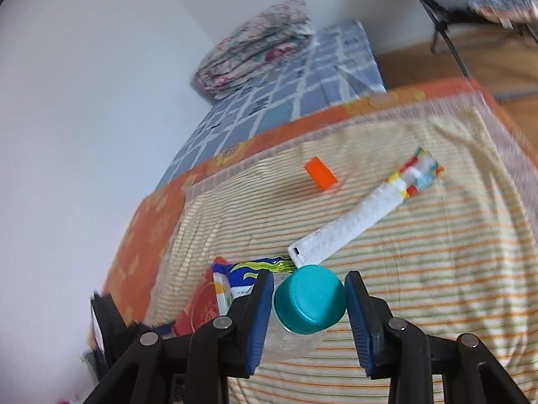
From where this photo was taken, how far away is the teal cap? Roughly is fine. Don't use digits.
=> eleven centimetres
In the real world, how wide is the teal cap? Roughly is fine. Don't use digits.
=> three centimetres
